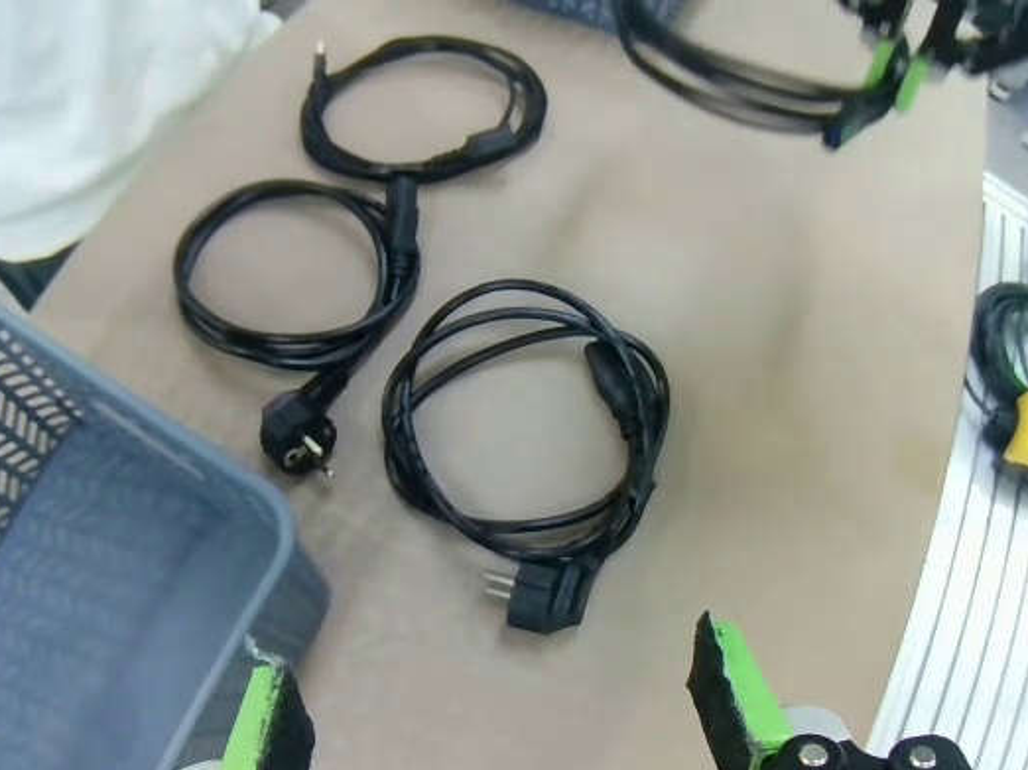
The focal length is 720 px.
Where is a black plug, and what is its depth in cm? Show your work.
Location: (546, 595)
Edge pixels: (543, 562), (548, 633)
Apparent span = √((548 − 543)² + (633 − 562)²) = 71 px
Physical span ≈ 3.4 cm
Depth = focal length × physical span ÷ apparent span = 720 × 3.4 ÷ 71 = 34.5 cm
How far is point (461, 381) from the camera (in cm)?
40.4
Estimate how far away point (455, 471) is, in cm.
38.7
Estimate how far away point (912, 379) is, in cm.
42.2
